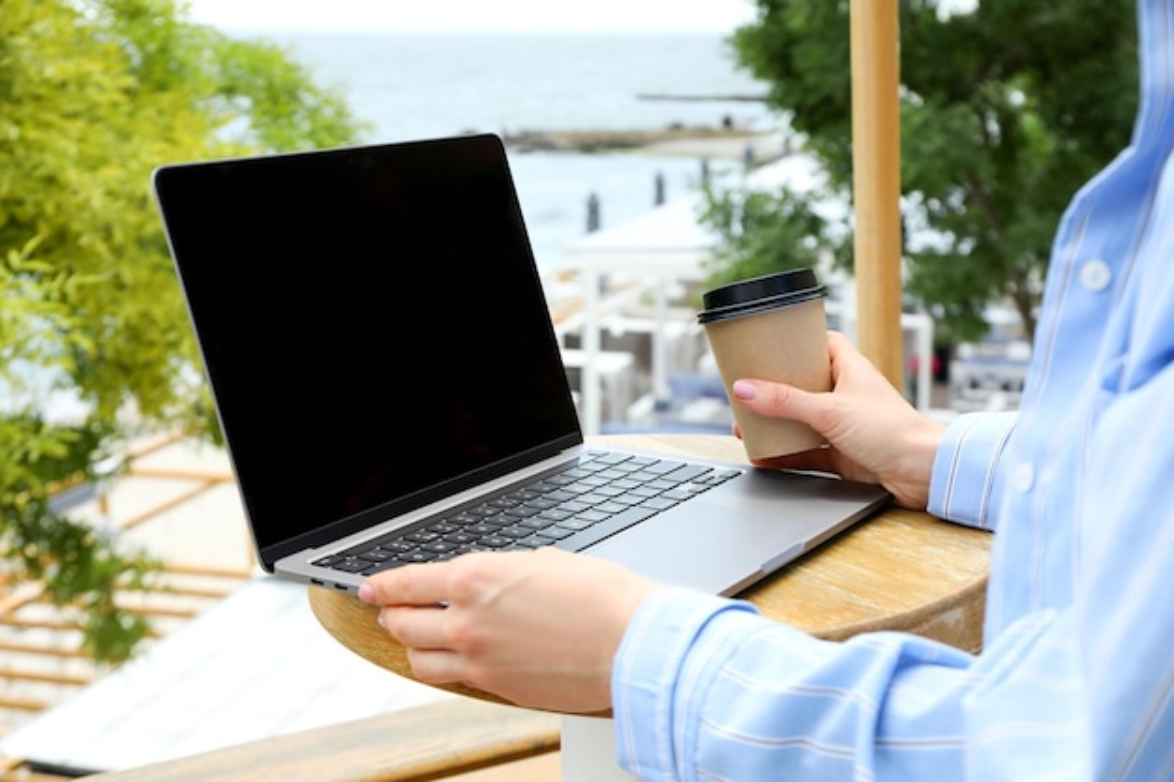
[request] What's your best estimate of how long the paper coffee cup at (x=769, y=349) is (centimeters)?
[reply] 10 centimetres.
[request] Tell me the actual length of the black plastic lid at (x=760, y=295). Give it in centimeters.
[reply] 7 centimetres.
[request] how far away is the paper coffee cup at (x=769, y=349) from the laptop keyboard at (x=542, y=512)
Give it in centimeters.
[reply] 16 centimetres.
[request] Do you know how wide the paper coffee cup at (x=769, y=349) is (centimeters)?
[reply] 6 centimetres.
